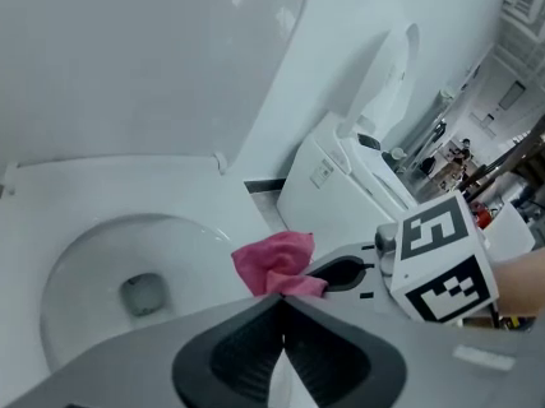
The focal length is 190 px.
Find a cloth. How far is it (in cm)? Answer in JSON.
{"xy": [273, 262], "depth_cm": 22.7}
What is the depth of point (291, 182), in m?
0.919
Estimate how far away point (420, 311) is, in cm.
10.6
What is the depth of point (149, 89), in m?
0.181
